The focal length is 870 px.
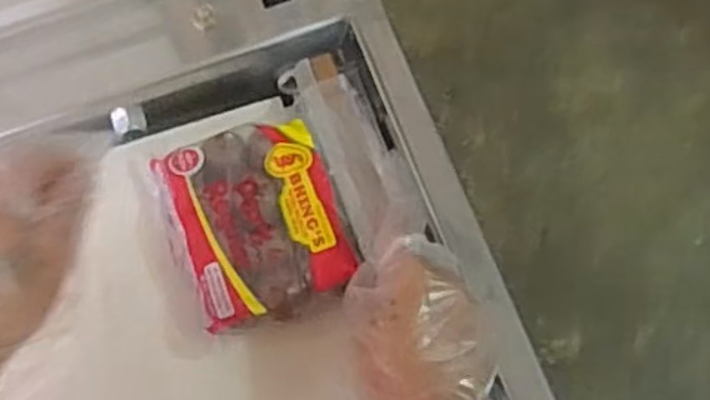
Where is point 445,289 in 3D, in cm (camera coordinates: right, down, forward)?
(4.7, 4.7, 45.7)

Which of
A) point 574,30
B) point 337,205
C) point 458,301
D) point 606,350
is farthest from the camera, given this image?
point 574,30

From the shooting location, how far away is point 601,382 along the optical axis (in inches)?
49.19

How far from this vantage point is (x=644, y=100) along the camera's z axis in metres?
1.347

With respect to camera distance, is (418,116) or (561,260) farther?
(561,260)

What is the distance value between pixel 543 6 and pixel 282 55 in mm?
905

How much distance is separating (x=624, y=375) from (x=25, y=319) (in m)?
1.013

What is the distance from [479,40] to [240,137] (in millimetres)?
895

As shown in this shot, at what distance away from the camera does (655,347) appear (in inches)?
49.20

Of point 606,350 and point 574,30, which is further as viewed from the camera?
point 574,30

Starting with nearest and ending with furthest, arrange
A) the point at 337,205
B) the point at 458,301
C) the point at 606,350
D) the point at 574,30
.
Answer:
the point at 458,301, the point at 337,205, the point at 606,350, the point at 574,30

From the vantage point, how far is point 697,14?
4.630 feet

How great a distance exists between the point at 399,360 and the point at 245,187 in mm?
166

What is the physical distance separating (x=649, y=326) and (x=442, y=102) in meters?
0.454

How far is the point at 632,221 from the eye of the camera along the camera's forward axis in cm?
130.4

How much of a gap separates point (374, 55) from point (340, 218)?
111 mm

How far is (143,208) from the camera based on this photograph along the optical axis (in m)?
0.572

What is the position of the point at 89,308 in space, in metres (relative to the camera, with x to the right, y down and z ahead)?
(-0.170, 0.070, 0.557)

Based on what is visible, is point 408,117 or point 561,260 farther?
point 561,260

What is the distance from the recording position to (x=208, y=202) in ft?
1.781

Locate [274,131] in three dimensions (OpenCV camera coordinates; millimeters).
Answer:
(-52, -45, 566)

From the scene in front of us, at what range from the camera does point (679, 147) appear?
1.326 m

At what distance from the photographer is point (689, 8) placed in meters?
1.419
